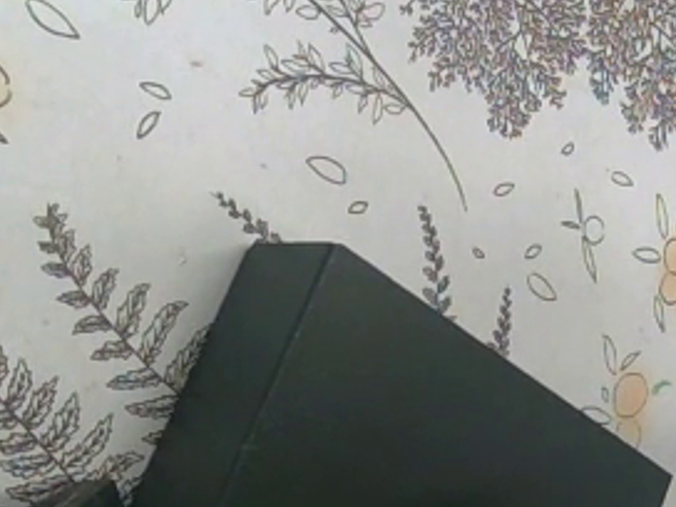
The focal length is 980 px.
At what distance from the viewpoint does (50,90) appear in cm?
14.9

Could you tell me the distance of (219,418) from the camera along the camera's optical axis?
0.14 metres

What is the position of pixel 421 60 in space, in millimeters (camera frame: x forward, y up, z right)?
(189, 36, 16)

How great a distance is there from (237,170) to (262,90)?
1.4 centimetres

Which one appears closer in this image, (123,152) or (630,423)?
(123,152)

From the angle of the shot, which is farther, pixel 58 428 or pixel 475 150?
pixel 475 150

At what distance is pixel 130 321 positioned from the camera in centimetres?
15.5

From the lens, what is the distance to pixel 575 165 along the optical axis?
0.21 metres

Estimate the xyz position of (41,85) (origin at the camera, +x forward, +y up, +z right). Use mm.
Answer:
(148, 24, -42)

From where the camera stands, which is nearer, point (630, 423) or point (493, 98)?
point (493, 98)

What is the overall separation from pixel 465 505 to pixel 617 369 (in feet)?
0.26

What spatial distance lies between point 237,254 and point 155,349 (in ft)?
0.07

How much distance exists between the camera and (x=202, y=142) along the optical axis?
0.16 metres

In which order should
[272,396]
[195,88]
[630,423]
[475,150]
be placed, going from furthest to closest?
[630,423] → [475,150] → [195,88] → [272,396]

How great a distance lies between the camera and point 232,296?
0.530 feet

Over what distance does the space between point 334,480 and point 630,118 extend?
0.12 metres

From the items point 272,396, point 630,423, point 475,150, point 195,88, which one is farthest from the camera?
point 630,423

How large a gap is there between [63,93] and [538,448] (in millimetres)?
98

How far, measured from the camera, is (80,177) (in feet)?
0.49

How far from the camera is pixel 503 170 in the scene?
20.2 centimetres

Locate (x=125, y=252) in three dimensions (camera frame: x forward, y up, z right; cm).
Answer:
(15.5, 0.0, -3.3)

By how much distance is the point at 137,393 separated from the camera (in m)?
0.15

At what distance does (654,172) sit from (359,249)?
8.9cm
